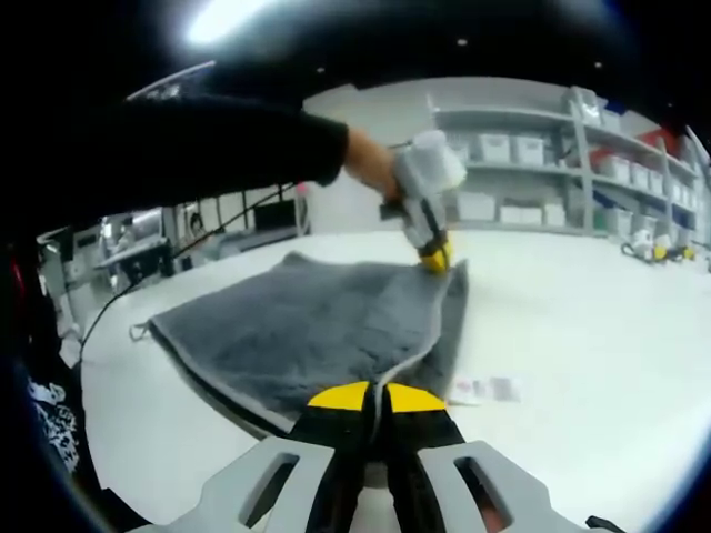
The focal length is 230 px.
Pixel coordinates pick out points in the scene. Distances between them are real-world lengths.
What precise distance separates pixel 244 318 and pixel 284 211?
12.070ft

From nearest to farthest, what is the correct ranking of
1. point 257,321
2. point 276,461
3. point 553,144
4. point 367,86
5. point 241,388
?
1. point 276,461
2. point 241,388
3. point 257,321
4. point 553,144
5. point 367,86

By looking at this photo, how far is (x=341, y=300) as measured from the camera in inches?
10.57

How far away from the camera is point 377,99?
234.8 centimetres

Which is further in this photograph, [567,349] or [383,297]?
[383,297]

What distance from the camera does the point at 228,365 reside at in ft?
0.49

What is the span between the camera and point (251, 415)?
106 millimetres

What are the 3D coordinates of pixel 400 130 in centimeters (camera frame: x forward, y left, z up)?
(242.2, -35.6, 175.4)

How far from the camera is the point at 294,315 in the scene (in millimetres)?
239

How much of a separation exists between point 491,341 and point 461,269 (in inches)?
5.85

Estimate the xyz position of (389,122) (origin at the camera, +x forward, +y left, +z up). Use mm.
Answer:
(2425, -226, 1878)

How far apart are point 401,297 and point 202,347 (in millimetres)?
214

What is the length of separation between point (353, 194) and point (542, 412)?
2.93 metres

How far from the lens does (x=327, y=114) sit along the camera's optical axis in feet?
8.35

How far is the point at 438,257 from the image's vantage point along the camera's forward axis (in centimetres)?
32.3

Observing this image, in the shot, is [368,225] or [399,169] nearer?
[399,169]

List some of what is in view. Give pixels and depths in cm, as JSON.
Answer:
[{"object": "small printed label", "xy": [486, 389], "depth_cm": 12.4}, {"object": "dark grey towel", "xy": [300, 317], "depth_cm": 23.5}]

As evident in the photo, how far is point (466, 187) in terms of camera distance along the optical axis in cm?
236.1
